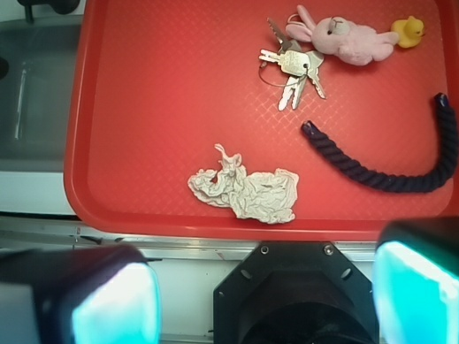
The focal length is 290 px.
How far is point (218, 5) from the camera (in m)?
0.331
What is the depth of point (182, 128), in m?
0.315
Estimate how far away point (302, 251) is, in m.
0.281
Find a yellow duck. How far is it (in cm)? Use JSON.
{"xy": [409, 28], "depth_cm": 30.4}
